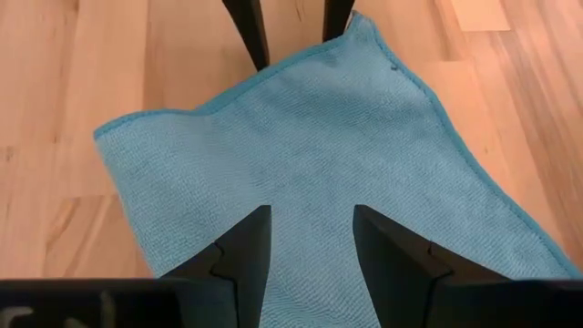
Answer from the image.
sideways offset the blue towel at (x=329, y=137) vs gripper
14 mm right, roughly.
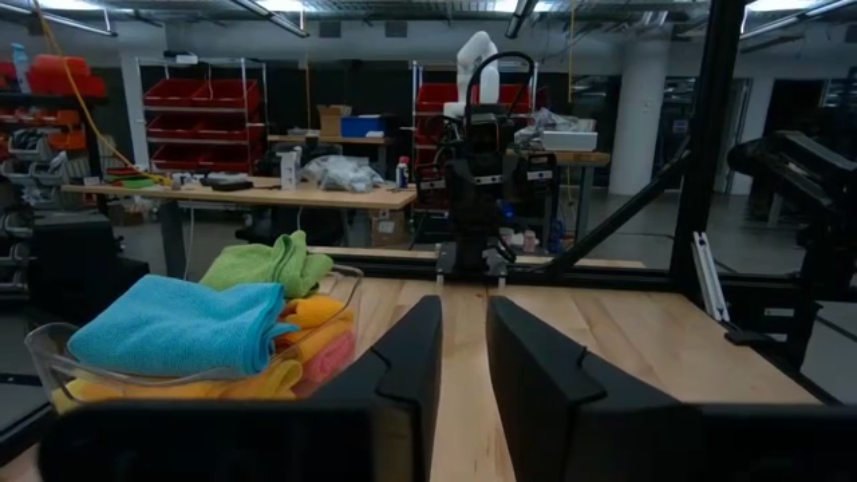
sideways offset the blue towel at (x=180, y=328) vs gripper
190 mm left, roughly.
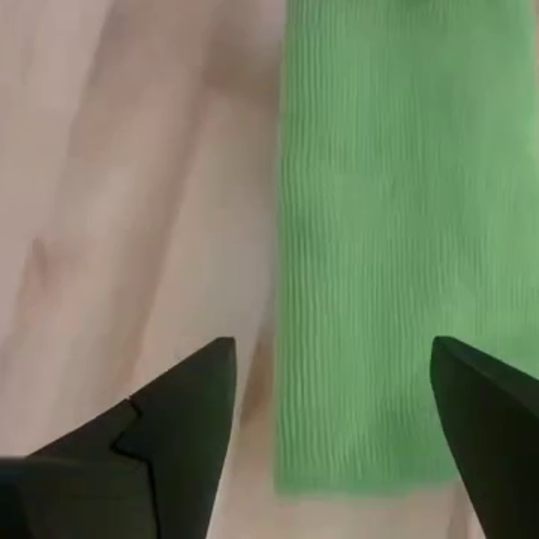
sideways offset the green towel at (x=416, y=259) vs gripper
39 mm right, roughly.
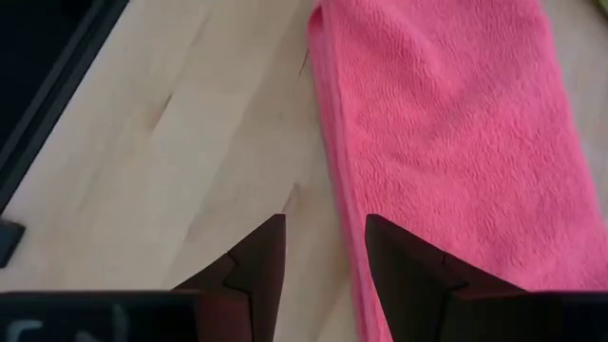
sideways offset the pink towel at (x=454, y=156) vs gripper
84 mm right, roughly.
